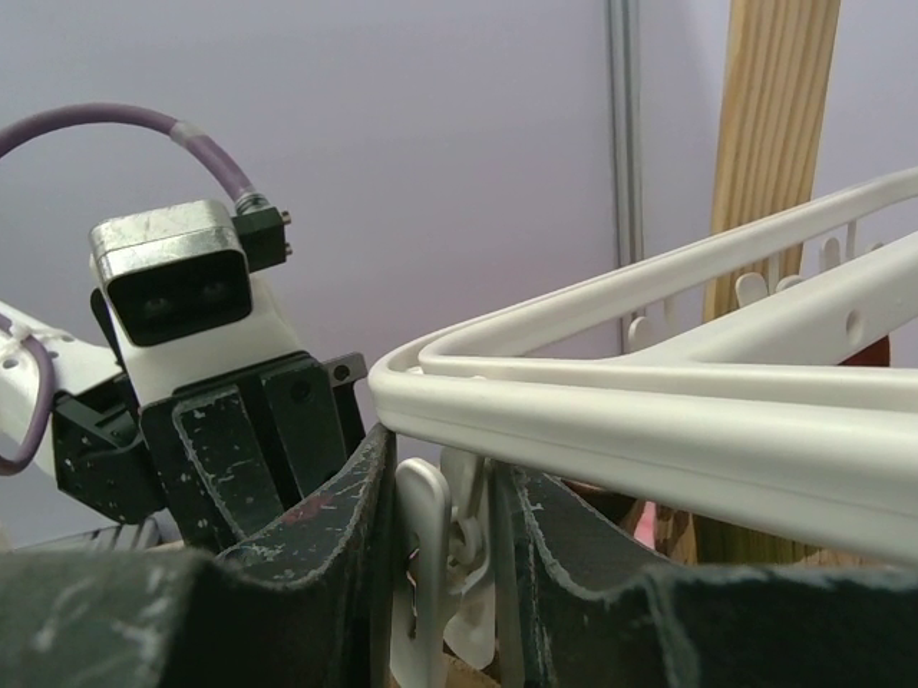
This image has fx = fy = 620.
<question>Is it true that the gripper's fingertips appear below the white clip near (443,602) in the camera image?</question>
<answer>No.</answer>
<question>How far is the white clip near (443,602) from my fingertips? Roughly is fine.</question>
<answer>4 cm.</answer>
